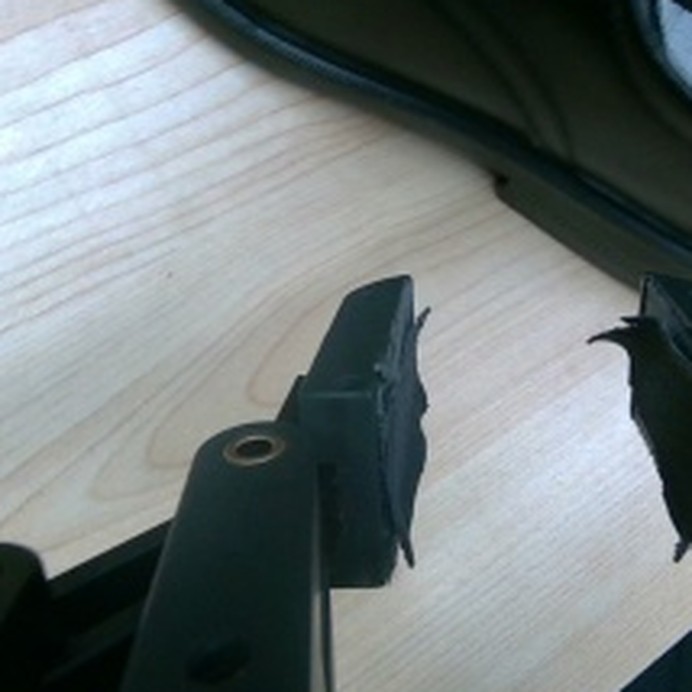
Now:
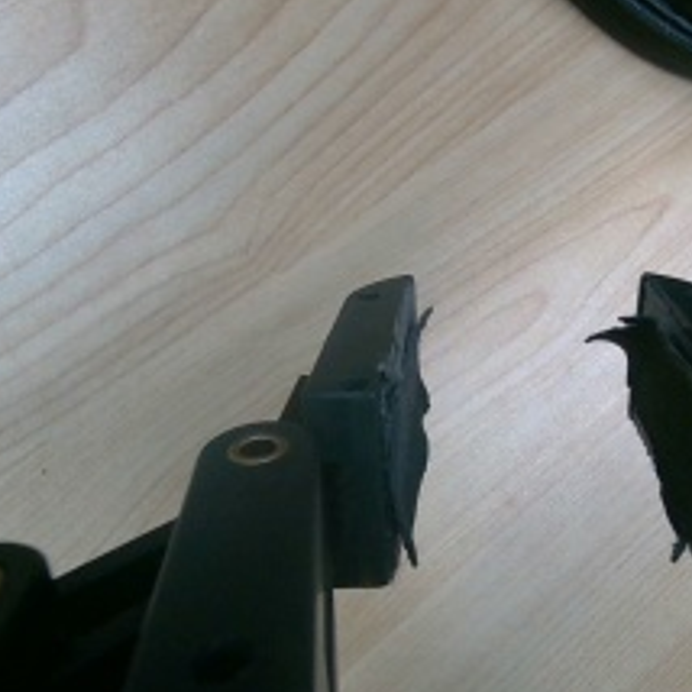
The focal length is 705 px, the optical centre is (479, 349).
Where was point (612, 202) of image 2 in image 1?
hidden
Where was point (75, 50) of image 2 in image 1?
out of view
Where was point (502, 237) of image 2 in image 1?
hidden
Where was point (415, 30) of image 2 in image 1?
out of view
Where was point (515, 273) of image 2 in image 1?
hidden
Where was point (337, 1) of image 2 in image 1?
out of view
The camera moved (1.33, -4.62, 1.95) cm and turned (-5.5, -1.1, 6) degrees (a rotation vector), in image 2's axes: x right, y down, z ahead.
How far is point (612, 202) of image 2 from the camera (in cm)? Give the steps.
Match in image 1: hidden, so can't triangulate
Depth ≈ 20.6 cm
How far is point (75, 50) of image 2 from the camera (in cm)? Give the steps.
Match in image 1: out of view, so can't triangulate
Depth ≈ 17.0 cm
